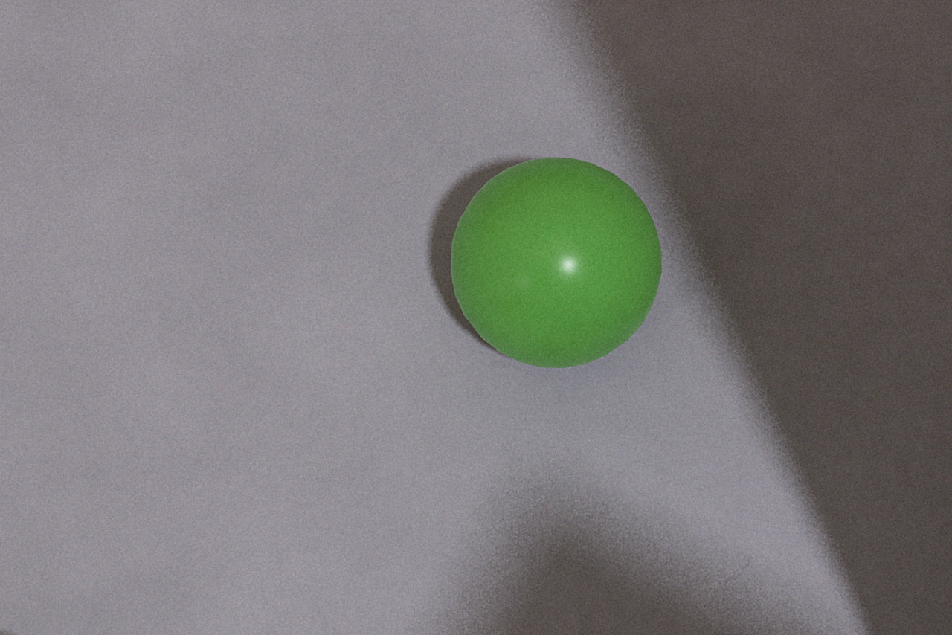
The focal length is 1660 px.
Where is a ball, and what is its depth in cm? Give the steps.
Position in the image: (555, 262)
Edge pixels: (451, 262), (661, 262)
Apparent size = 661 - 451 = 210 px
Physical size ≈ 3.9 cm
Distance = focal length · physical size / apparent size = 1660 · 3.9 / 210 = 30.8 cm
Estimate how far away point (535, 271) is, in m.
0.295
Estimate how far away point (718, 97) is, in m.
0.349
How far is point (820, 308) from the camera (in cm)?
33.2
